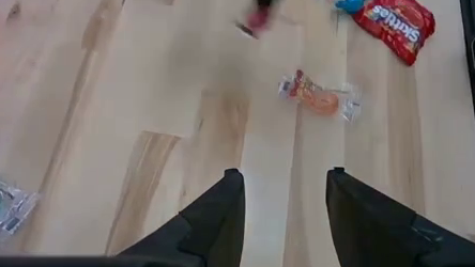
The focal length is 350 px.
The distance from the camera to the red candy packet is 0.361 meters.
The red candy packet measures 0.071 meters across.
